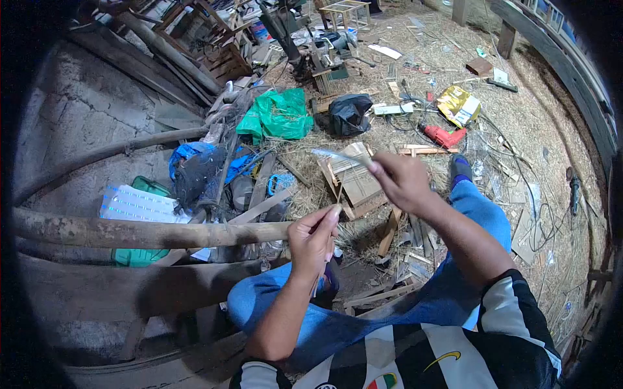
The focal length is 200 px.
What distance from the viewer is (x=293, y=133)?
0.881 metres

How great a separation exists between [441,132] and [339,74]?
2.067 feet

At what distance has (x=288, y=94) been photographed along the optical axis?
3.042 feet

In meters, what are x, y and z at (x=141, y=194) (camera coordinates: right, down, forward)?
(-0.872, -0.026, 0.688)

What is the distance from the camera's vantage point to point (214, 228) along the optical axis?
0.583 m

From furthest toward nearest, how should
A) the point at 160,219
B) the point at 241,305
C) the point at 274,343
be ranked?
the point at 160,219 > the point at 241,305 > the point at 274,343

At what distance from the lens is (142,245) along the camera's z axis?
1.257 feet

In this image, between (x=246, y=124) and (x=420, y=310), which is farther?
(x=246, y=124)

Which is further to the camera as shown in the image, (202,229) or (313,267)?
(202,229)

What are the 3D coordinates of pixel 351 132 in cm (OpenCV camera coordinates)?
(13.7, -28.7, 80.6)

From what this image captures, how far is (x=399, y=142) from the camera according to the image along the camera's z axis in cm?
86.7

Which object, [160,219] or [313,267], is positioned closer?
[313,267]

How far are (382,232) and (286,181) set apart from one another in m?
0.496

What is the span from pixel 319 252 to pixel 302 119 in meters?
0.759

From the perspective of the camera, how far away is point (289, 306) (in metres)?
0.301

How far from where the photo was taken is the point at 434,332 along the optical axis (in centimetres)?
26.1

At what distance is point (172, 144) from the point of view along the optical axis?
40.05 inches

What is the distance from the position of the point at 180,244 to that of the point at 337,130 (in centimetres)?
75.1

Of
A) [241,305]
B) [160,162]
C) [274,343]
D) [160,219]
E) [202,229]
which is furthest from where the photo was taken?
[160,162]

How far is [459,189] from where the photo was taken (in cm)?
59.8

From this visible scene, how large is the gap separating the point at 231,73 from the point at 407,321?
1.852 m

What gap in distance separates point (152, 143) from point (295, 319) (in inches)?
50.82

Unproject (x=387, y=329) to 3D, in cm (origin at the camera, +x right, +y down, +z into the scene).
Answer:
(15.7, 29.6, 36.9)
